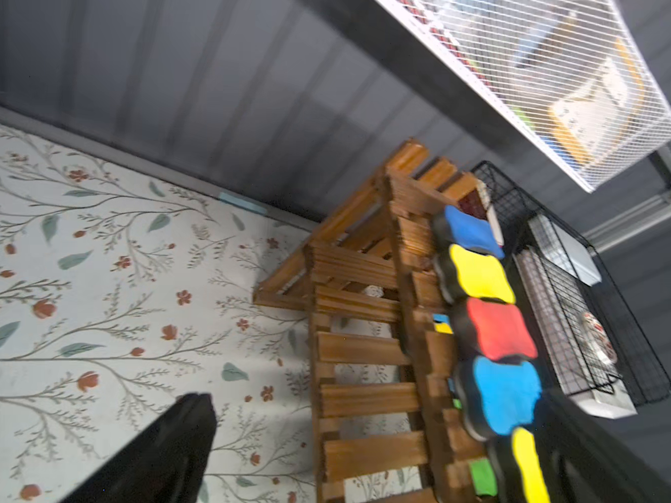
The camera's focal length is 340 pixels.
In the left-right direction, how far is the blue eraser @ <504, 396> from the fingers? (Unit: millimetres)
Answer:
78 millimetres to the right
Estimate how far from the lens the blue eraser @ <504, 396> is. (Unit: millimetres)
Answer:
195 millimetres
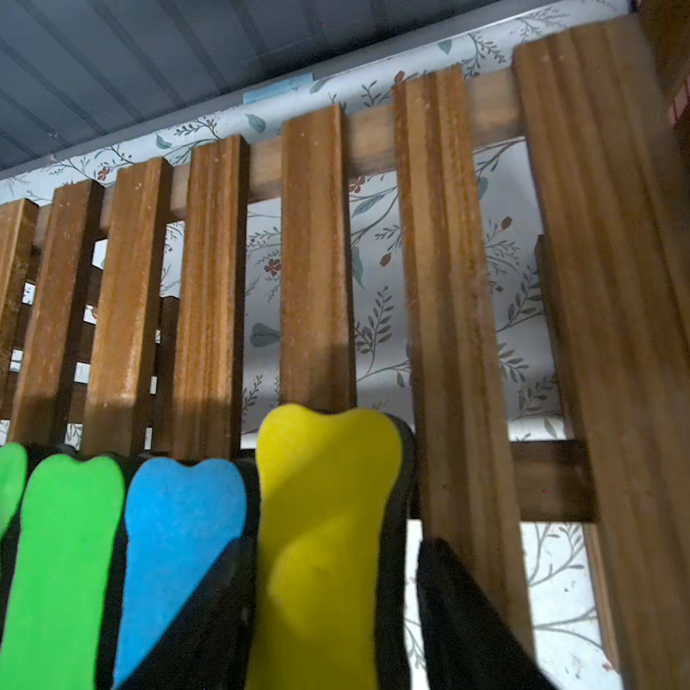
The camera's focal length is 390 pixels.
In the left-right direction, how far is the blue eraser @ <177, 537> from the fingers? (Unit: millimetres)
Answer:
44 millimetres to the left
Estimate how far from the lens the yellow eraser @ <320, 537> is. (Unit: millimetres)
Answer:
86 millimetres
